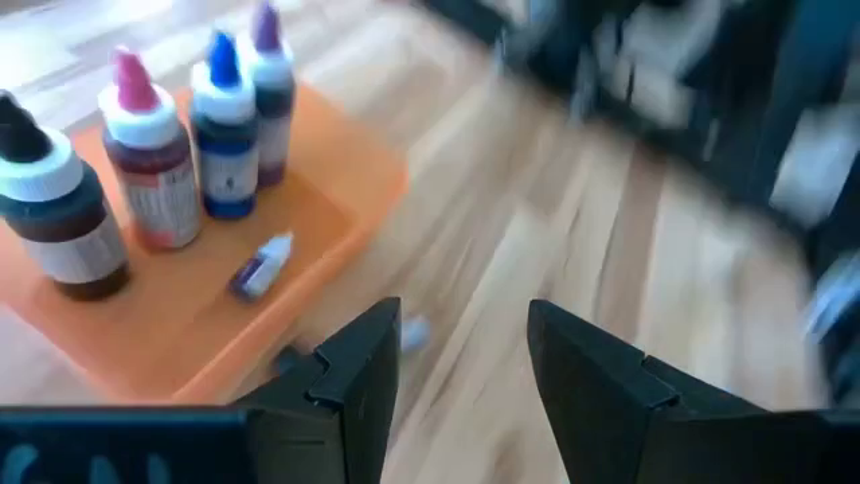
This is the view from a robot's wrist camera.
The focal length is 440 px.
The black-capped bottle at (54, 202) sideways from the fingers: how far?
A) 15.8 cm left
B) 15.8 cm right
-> A
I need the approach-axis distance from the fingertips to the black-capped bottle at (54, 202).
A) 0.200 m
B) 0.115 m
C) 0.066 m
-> C
